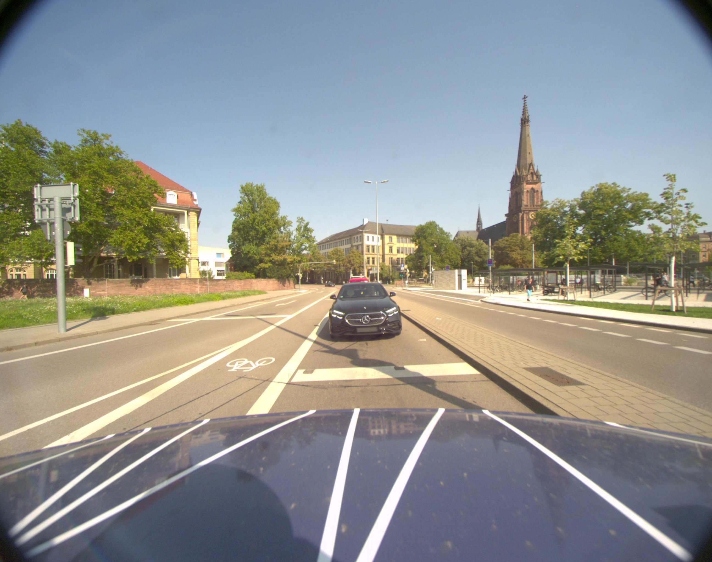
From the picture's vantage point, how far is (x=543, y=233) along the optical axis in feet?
187

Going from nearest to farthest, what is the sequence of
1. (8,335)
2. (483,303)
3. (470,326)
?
(470,326), (8,335), (483,303)

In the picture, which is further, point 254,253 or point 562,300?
point 254,253

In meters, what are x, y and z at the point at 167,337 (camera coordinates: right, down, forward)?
(-6.58, 1.84, 8.65)

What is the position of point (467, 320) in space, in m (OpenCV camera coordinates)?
(4.12, 1.37, 9.32)

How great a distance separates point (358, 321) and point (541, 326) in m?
6.23

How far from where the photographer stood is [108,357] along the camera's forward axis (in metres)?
6.25

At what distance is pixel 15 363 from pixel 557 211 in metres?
78.1

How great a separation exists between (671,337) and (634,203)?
6351 cm

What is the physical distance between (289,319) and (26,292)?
111 ft

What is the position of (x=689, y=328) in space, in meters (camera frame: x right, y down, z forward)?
(9.78, 1.32, 7.35)

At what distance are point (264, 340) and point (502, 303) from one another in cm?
1420

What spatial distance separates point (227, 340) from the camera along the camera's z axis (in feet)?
25.2

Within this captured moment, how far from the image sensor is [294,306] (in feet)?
57.6

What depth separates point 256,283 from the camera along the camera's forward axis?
4260cm

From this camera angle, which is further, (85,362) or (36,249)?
(36,249)

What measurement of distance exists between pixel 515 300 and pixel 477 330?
12.9 m

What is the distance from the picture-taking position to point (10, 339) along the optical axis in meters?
8.20

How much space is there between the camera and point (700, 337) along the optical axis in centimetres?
671

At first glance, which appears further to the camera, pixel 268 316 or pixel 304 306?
pixel 304 306

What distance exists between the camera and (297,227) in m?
55.1

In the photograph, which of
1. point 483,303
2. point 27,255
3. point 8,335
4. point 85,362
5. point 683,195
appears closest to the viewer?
point 85,362

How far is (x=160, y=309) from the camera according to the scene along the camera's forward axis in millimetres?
15477
